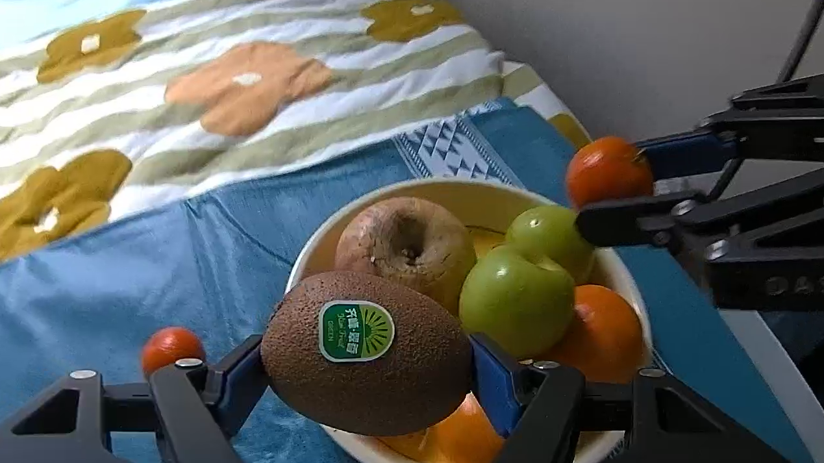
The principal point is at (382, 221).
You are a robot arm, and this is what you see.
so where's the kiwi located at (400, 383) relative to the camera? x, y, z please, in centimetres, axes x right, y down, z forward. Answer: [0.8, 4.0, 12.4]
